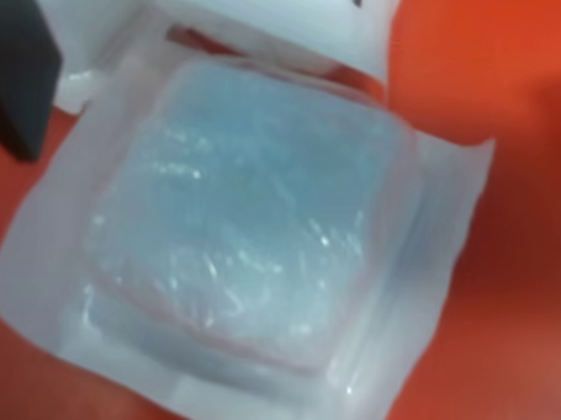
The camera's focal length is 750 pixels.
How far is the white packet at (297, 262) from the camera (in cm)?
15.0
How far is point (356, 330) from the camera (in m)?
0.130
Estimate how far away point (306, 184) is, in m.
0.126
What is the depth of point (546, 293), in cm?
14.3
